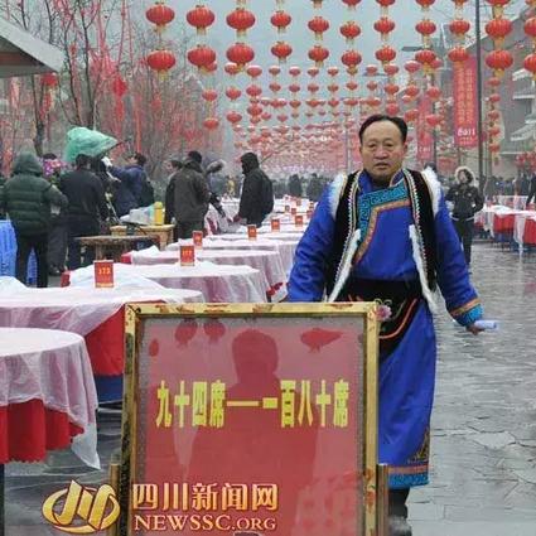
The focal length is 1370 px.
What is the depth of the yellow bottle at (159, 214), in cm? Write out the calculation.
Edge pixels: (159, 201), (159, 225)
True span ≈ 32.9 cm
Span in the image = 225 - 201 = 24 px
Depth = focal length * true span / span in the image = 1370 * 32.9 / 24 = 1878.0 cm
